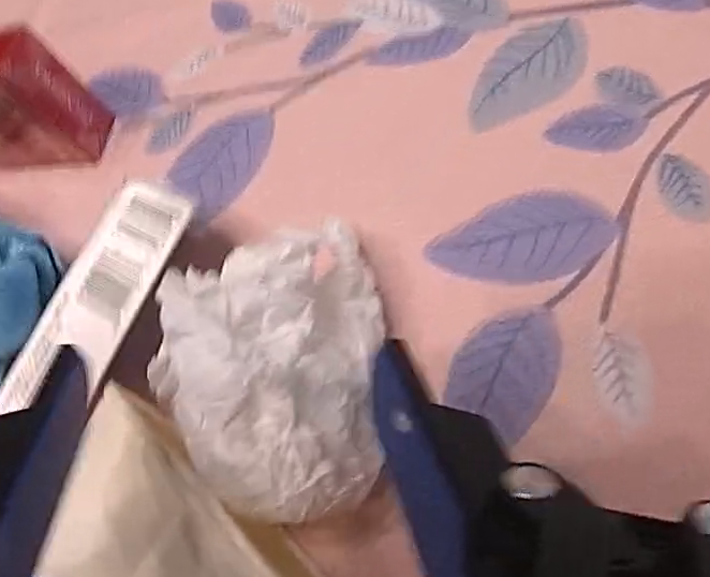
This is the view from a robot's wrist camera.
distance camera the spot at pixel 544,492
=> ~8.1 centimeters
what depth is the spot at pixel 197,513 at
=> ~13.1 centimeters
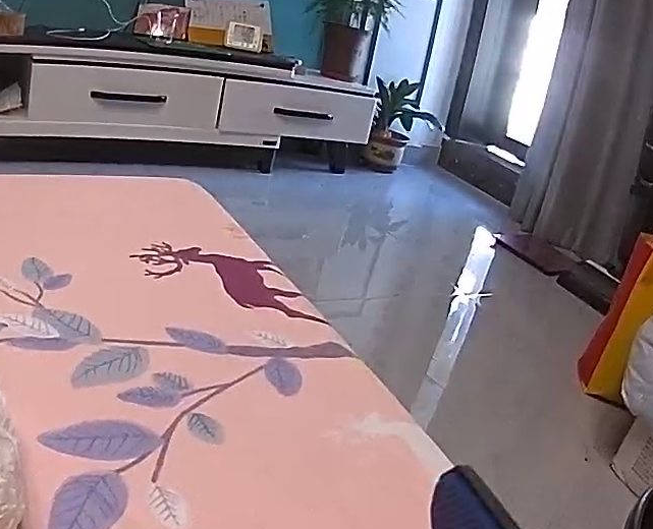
distance camera the spot at pixel 480,177
=> ~280.7 centimeters
what depth is the spot at pixel 651,400 at
=> ~96.4 centimeters
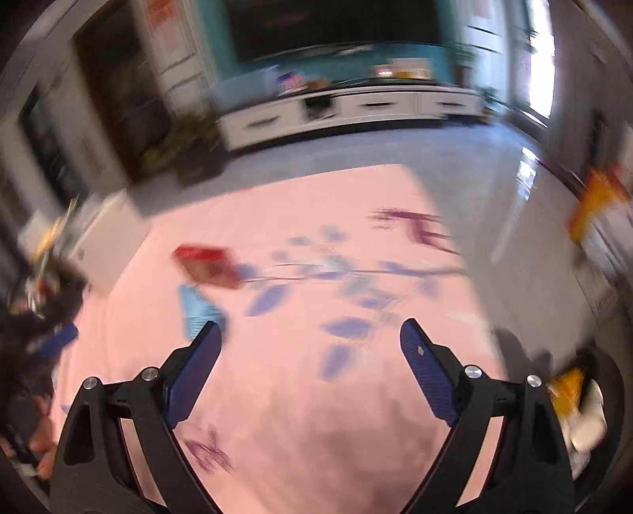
distance camera the spot at pixel 499,326
=> ~56.2 centimeters
what depth is the spot at pixel 410,78 at
=> ~143.7 centimeters
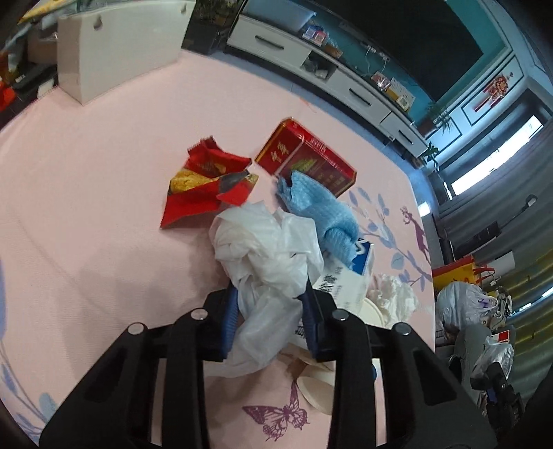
distance camera the spot at pixel 302,263
=> ~10.8 centimeters
what depth is the spot at pixel 176,192 at
=> ~14.1 centimeters
